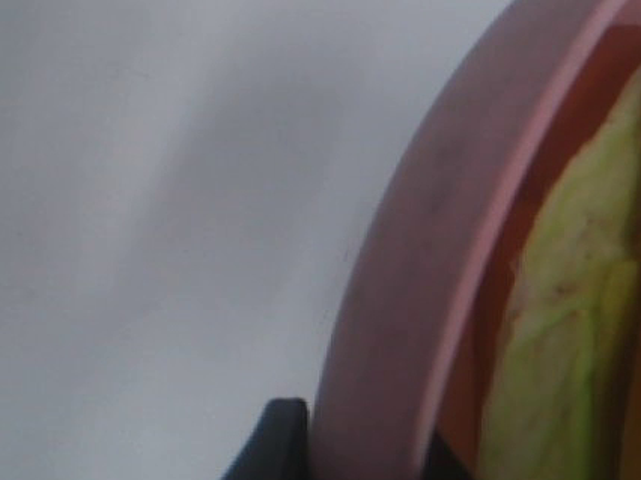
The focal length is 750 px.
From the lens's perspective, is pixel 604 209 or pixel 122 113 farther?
pixel 122 113

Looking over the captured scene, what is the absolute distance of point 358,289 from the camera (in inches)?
3.67

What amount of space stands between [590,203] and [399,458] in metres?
0.054

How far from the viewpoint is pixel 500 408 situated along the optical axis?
115mm

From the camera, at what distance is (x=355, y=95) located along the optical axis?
358mm

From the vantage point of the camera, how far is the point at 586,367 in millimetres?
114

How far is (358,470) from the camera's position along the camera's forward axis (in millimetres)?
86

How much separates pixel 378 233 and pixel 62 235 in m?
0.198

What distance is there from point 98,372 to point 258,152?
4.34 inches

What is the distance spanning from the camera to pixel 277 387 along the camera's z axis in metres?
0.342

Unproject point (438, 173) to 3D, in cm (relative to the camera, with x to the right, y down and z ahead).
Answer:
(1.4, -0.8, 9.1)

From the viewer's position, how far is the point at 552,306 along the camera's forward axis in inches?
4.50

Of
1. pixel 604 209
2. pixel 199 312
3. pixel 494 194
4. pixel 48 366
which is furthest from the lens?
pixel 199 312

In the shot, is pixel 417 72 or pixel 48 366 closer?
pixel 48 366

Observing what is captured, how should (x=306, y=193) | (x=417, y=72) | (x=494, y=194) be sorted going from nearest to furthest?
(x=494, y=194), (x=306, y=193), (x=417, y=72)

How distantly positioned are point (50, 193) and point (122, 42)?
60mm

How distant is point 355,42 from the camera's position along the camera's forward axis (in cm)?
35.5

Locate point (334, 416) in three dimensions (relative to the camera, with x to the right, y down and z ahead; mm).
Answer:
(2, 21, 90)

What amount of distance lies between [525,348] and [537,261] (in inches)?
0.53

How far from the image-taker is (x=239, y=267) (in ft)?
1.050

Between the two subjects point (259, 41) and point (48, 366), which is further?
point (259, 41)

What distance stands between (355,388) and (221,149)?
0.231m

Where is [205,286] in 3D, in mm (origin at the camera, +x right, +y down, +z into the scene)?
(-47, 19, 309)
